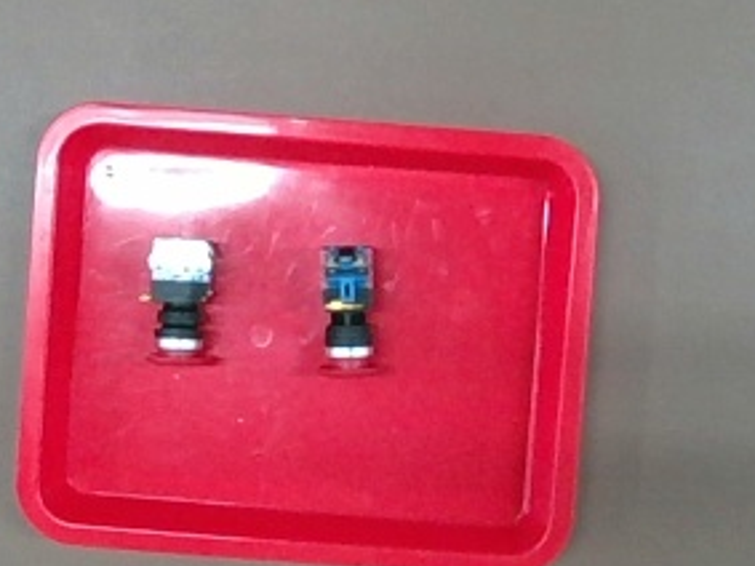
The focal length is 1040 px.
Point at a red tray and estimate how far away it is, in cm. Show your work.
Location: (433, 463)
Opposite edges: (26, 321), (585, 359)
Span in the image = √((585 - 26)² + (359 - 321)²) = 560 px
Physical span ≈ 33.5 cm
Distance from the camera = focal length · physical span / span in the image = 1040 · 33.5 / 560 = 62.2 cm
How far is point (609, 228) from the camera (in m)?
0.64
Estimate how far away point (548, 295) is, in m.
0.64
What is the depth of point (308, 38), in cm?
64.0
